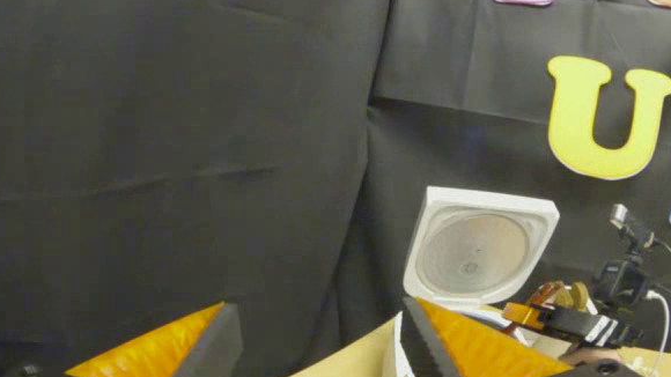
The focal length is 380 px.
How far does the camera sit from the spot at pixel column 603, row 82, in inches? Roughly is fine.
It's about 31 in away.
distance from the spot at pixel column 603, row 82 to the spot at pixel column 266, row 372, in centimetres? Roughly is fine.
I get 142 cm.
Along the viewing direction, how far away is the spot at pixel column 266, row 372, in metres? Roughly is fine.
Looks like 1.08 m.
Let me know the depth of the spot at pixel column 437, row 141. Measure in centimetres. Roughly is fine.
About 109 cm.
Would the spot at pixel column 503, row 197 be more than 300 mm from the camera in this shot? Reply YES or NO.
YES
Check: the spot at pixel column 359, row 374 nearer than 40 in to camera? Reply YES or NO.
YES
